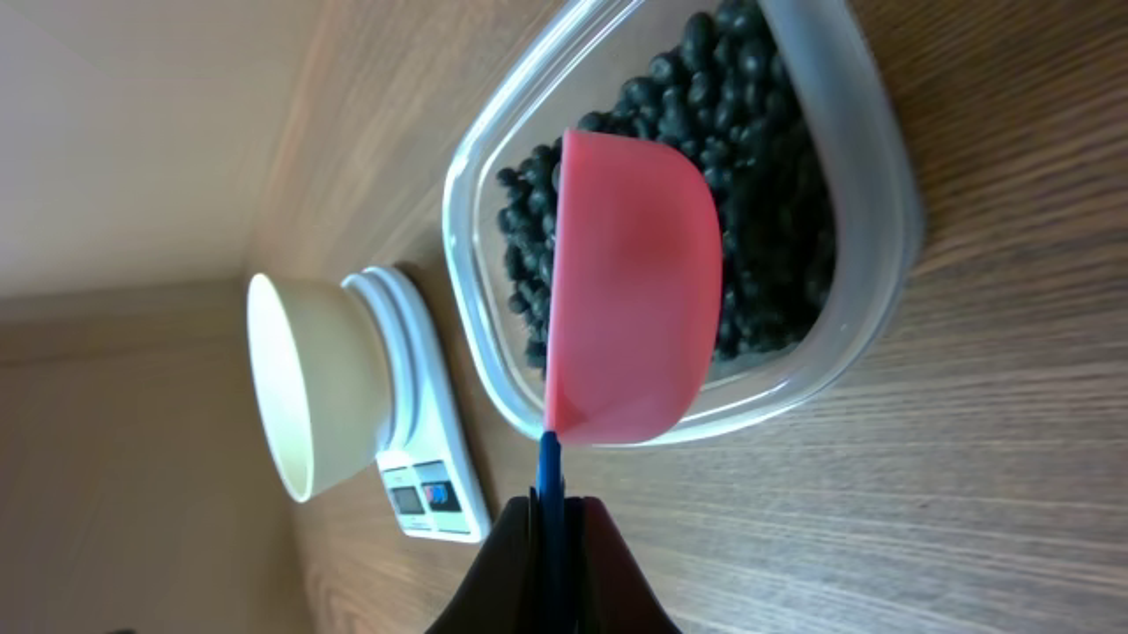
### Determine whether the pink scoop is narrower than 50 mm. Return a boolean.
true

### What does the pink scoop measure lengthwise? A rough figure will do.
approximately 63 mm

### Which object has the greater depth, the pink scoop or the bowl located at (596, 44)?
the bowl

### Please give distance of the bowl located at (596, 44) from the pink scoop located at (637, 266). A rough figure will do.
approximately 85 mm

